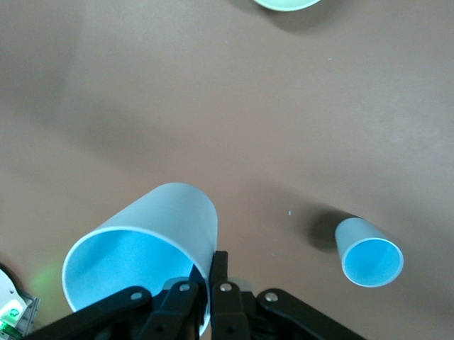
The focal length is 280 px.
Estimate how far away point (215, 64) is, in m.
0.391
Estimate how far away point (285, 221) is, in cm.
45.1
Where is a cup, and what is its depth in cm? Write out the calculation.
Location: (371, 258)
Endpoints: (346, 276), (382, 233)
Span in pixels = √((382 - 346)² + (276 - 233)²) = 56 px
Real span ≈ 7.5 cm
Distance from the camera = focal length × real span / span in pixels = 280 × 7.5 / 56 = 37.5 cm
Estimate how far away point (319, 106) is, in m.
0.391
